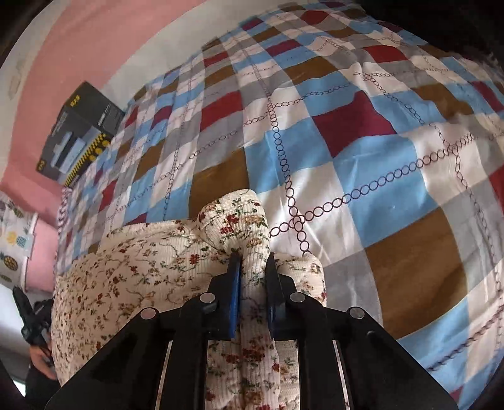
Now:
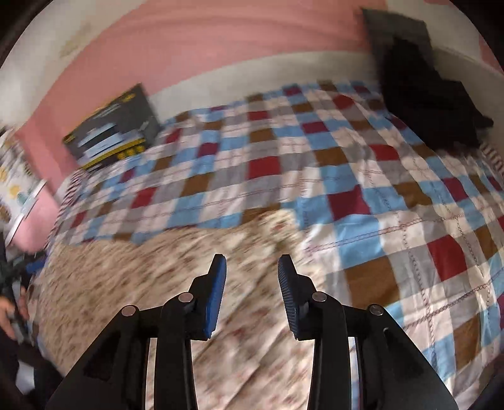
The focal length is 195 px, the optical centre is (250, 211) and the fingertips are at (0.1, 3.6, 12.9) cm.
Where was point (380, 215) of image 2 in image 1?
[412, 133]
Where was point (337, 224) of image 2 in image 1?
[339, 161]
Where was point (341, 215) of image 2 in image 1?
[343, 144]
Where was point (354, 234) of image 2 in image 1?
[374, 174]
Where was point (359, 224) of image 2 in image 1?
[380, 154]
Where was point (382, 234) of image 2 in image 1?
[423, 166]
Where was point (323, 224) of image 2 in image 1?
[313, 166]
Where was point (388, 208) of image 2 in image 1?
[419, 121]
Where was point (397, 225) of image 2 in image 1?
[444, 148]
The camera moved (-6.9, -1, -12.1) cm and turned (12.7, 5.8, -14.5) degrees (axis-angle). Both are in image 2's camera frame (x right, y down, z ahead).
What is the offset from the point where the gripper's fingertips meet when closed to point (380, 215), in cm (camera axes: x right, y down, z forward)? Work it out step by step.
Same point in image 1: (412, 133)
Lens distortion: too large to triangulate
Depth by eye ≈ 25.5 cm
Right of the camera ≈ 20.3 cm
Down from the camera ≈ 0.6 cm
Offset = (right, down, depth) - fingertips = (20.3, 0.6, 25.5) - (0.1, 3.6, 12.9) = (20.2, -3.0, 12.6) cm
Between the fingers? no
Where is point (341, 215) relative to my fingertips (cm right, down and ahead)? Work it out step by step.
Same point in image 1: (343, 144)
Lens distortion: large, but it mostly cancels out here
Corrected for the turn = (343, 144) rotated by (-12.7, -5.8, 14.5) degrees = (324, 212)
Shift in x = 324 - 341 = -17 px
Pixels from centre = 324 - 250 = 74 px
Depth = (focal length * move right - pixels from centre * move ahead) / shift = (195 * (-6.9) - 74 * (-12.1)) / (-17) = (-1345.5 - (-895.4)) / (-17) = -450.1 / (-17) = 26.5 cm
Right of the camera ≈ 13.3 cm
Down from the camera ≈ 0.6 cm
Offset = (right, down, depth) - fingertips = (13.3, 0.6, 26.5) - (0.1, 3.6, 12.9) = (13.2, -3.0, 13.6) cm
Between the fingers? no
